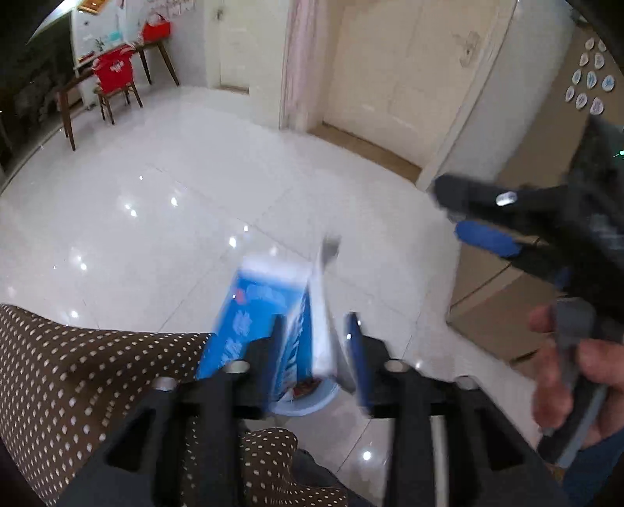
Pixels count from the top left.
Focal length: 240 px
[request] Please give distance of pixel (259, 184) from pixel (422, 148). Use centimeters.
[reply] 110.2 cm.
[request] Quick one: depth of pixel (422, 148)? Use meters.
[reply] 1.400 m.
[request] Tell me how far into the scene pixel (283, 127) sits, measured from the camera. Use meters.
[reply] 1.521 m.
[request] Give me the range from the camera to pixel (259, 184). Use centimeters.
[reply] 120.4 cm.
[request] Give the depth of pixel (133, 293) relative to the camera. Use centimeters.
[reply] 81.0 cm.
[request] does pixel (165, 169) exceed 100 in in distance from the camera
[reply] No.
